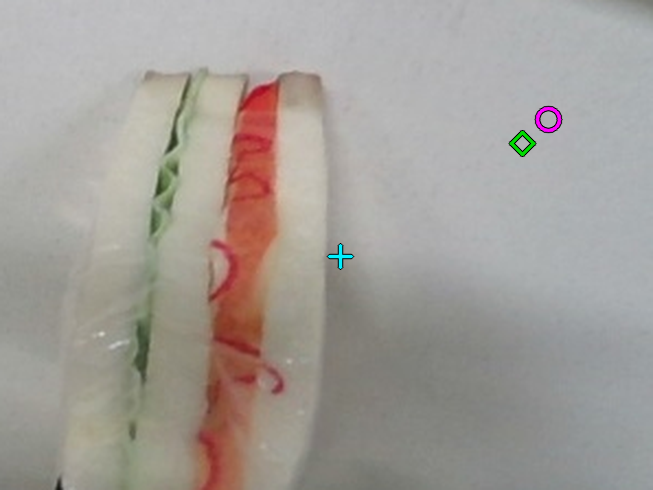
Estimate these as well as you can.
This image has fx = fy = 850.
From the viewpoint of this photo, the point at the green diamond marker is 23.5 cm away.
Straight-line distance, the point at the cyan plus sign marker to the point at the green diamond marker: 5.7 cm.
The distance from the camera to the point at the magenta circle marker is 23.5 cm.
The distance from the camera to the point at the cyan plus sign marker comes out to 23.3 cm.
